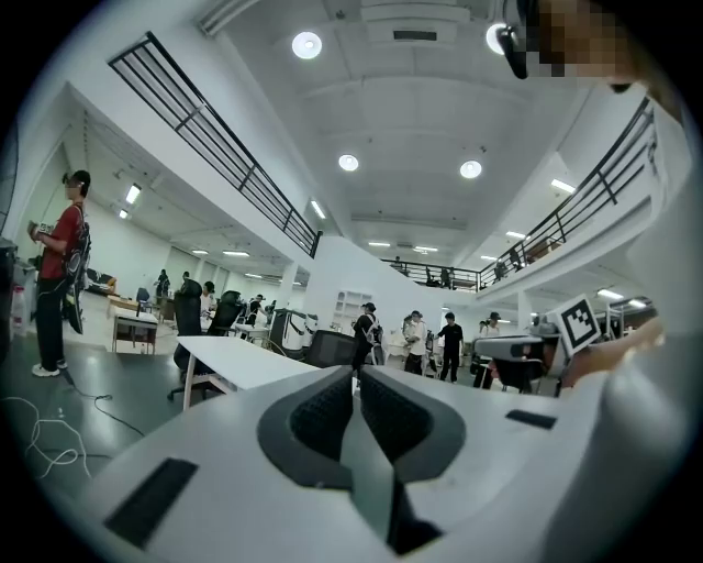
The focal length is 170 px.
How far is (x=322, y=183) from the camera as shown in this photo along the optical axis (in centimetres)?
504.2

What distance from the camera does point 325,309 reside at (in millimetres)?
4666

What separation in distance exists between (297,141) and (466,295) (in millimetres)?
7053

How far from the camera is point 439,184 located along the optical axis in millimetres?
4765

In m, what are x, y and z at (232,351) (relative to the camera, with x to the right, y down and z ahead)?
(-0.866, 0.499, 0.984)

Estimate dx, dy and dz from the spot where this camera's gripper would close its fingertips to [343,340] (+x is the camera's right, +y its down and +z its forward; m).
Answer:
(-0.104, 0.548, 1.534)

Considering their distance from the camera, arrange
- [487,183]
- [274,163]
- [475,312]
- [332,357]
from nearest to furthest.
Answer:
[332,357], [274,163], [487,183], [475,312]

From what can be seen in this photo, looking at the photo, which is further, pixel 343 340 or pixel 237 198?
pixel 237 198

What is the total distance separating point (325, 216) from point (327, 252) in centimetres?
265.1

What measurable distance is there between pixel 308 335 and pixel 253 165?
4145 millimetres

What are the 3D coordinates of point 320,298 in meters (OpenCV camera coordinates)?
(-0.964, 0.490, 4.841)

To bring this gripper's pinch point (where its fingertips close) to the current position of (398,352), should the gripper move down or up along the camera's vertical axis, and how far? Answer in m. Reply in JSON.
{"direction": "down", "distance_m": 1.669}

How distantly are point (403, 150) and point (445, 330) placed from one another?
5312mm

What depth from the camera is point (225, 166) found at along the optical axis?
2.12 meters

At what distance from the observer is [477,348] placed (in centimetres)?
20.5

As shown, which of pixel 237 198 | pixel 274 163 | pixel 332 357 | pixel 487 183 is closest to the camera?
pixel 332 357

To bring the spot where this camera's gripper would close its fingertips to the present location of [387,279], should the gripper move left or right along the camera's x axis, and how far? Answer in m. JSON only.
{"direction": "right", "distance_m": 0.971}

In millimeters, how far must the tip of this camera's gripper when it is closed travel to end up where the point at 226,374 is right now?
936

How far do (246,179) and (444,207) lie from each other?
21.424 feet

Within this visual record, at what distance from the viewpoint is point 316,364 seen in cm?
151.0

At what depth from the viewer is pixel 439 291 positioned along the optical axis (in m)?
5.29

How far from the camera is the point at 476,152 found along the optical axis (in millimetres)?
3242

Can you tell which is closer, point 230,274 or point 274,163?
point 274,163

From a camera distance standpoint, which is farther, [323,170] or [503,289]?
[323,170]

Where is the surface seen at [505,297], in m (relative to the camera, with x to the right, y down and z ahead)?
(4.294, 0.429, 3.628)

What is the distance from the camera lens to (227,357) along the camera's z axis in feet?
2.79

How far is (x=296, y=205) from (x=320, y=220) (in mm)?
3202
